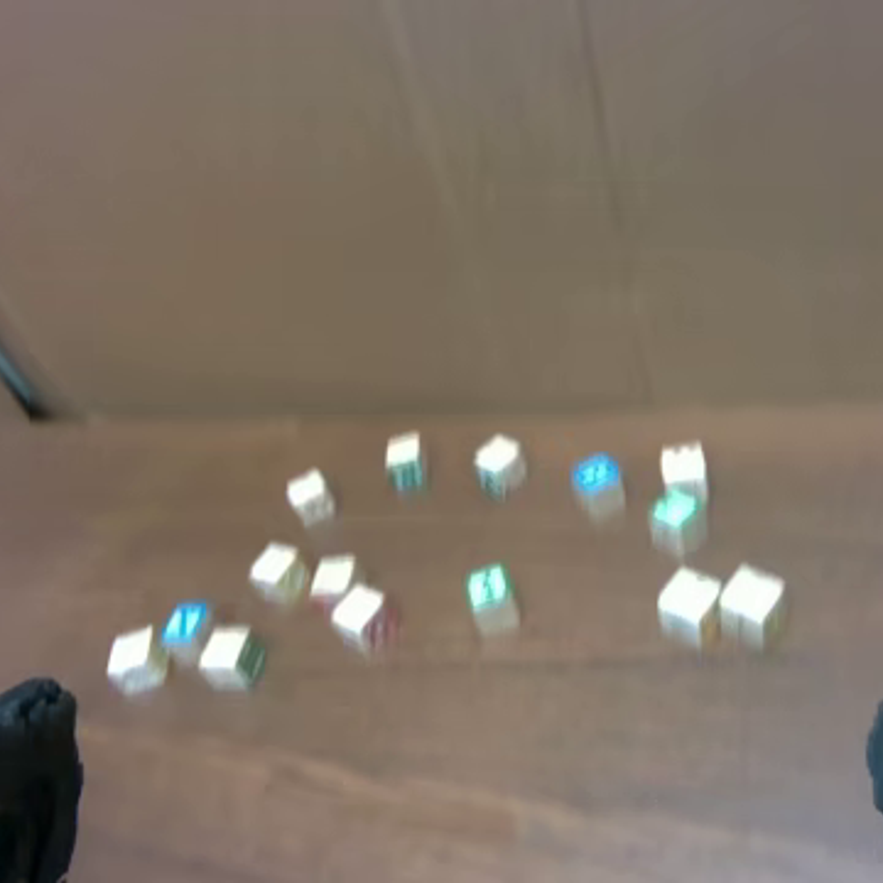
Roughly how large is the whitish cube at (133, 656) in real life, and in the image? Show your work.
Actual size ≈ 4.6 cm
Edge pixels: (126, 633), (145, 691)
Apparent size = √((145 − 126)² + (691 − 633)²) = 61 px
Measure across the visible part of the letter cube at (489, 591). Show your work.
Actual size ≈ 4.5 cm
Edge pixels: (481, 567), (502, 630)
Apparent size = √((502 − 481)² + (630 − 567)²) = 66 px
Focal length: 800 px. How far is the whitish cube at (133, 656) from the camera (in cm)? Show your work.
Depth = focal length × actual size / apparent size = 800 × 4.6 / 61 = 60.3 cm
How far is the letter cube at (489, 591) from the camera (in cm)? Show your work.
Depth = focal length × actual size / apparent size = 800 × 4.5 / 66 = 54.5 cm
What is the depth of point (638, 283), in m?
0.641
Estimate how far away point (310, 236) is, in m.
0.730
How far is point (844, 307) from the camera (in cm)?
59.7
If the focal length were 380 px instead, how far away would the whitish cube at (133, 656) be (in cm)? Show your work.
Depth = focal length × actual size / apparent size = 380 × 4.6 / 61 = 28.7 cm
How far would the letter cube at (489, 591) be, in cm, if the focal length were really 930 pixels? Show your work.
Depth = focal length × actual size / apparent size = 930 × 4.5 / 66 = 63.4 cm
